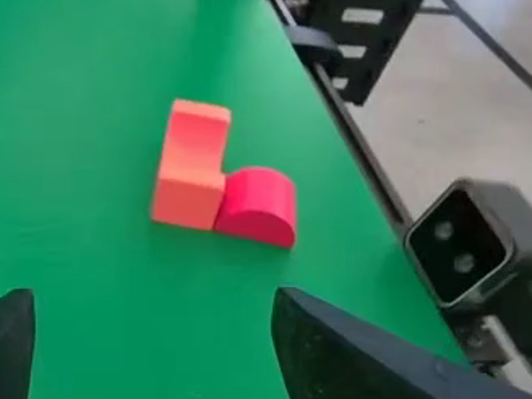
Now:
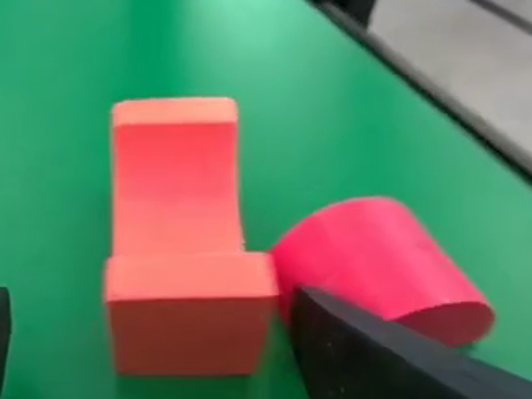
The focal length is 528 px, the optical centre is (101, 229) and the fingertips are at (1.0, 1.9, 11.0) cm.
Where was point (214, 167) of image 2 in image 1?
[208, 141]
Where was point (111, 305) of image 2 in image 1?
[159, 180]
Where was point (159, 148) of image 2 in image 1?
[186, 128]
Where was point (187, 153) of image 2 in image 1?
[197, 133]
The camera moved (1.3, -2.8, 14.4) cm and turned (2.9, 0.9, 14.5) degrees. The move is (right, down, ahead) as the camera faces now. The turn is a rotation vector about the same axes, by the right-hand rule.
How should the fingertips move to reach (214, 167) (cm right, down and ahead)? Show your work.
In image 1: (208, 141)
Lens distortion: small
With the camera's turn undone = (208, 141) rotated by (-2.9, -0.9, -14.5) degrees = (177, 146)
Shift in x = 177 − 214 = -37 px
Pixels from centre = 177 − 101 = 76 px
Depth = (focal length × move right − pixels from centre × move ahead) ÷ shift = (528 × 1.3 − 76 × 14.4) ÷ (-37) = (686.4 − 1094.4) ÷ (-37) = -408 ÷ (-37) = 11.0 cm
Right of the camera = (x − centre x) × depth ÷ focal length = (214 − 101) × 11.0 ÷ 528 = 2.4 cm
Down from the camera = (y − centre y) × depth ÷ focal length = (167 − 229) × 11.0 ÷ 528 = -1.3 cm
Offset = (right, down, depth) − fingertips = (2.4, -1.3, 11.0) − (1.0, 1.9, 11.0) = (1.4, -3.2, 0.0) cm
Would the fingertips close on that exact spot? no
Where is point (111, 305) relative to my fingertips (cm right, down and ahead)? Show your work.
In image 1: (159, 180)
Lens distortion: small
With the camera's turn undone = (159, 180) rotated by (-2.9, -0.9, -14.5) degrees = (140, 195)
Shift in y = 195 − 305 = -110 px
Pixels from centre = 195 − 229 = -34 px
Depth = (focal length × move down − pixels from centre × move ahead) ÷ shift = (528 × (-2.8) − (-34) × 14.4) ÷ (-110) = (-1478.4 − (-489.6)) ÷ (-110) = -988.8 ÷ (-110) = 9.0 cm
Right of the camera = (x − centre x) × depth ÷ focal length = (111 − 101) × 9.0 ÷ 528 = 0.2 cm
Down from the camera = (y − centre y) × depth ÷ focal length = (305 − 229) × 9.0 ÷ 528 = 1.3 cm
Offset = (right, down, depth) − fingertips = (0.2, 1.3, 9.0) − (1.0, 1.9, 11.0) = (-0.8, -0.6, -2.0) cm
Would the fingertips close on that exact spot? maybe
